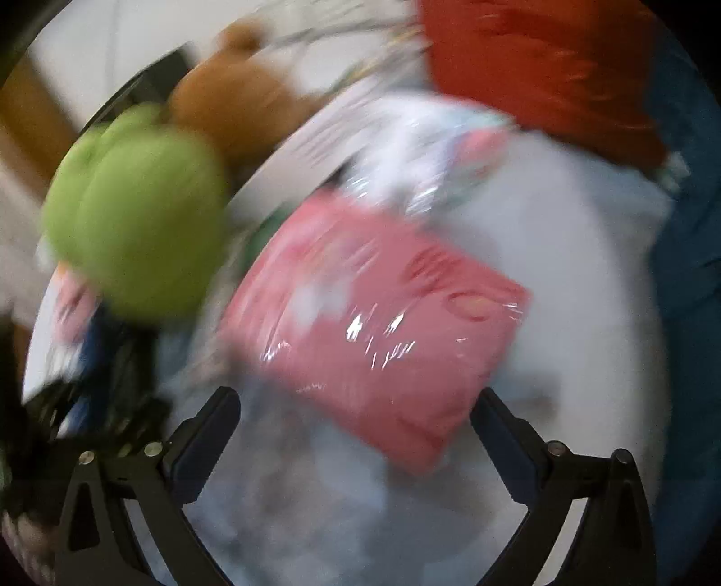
Between the brown plush at 239,99 and the pink plastic-wrapped packet at 374,325, the one more in the foreground is the pink plastic-wrapped packet.
Between the spot at 399,349 and the spot at 203,180, the one more in the foreground is the spot at 399,349.
Between the spot at 183,259 and the spot at 140,327, the one more in the foreground is the spot at 183,259.
Between the spot at 131,362 and the spot at 243,400, the one more in the foreground is the spot at 243,400.
The spot at 444,235 lies at roughly 15.9 centimetres from the camera.
The estimated distance from the brown plush at 239,99 to the pink plastic-wrapped packet at 374,325 is 18.4 centimetres.
Taking depth into account, the spot at 140,327 and the spot at 399,349 are 21.0 centimetres apart.
